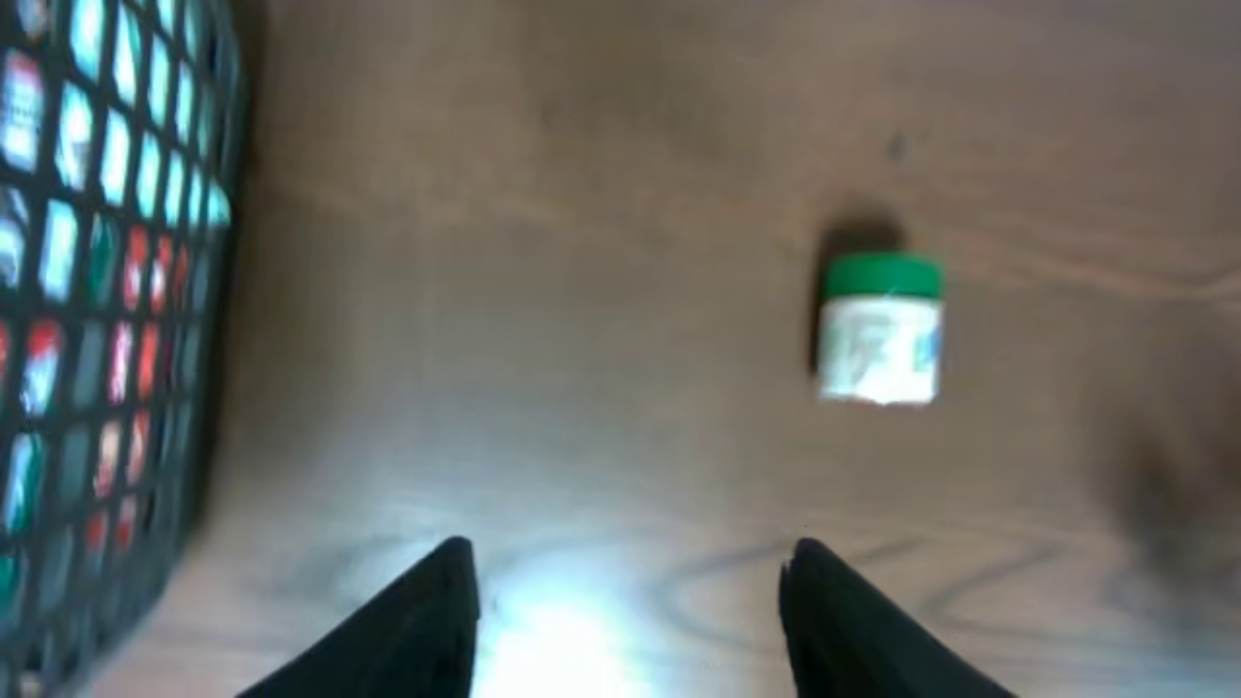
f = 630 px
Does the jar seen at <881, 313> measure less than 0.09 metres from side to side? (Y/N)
Y
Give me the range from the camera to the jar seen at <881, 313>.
About 34.9 centimetres
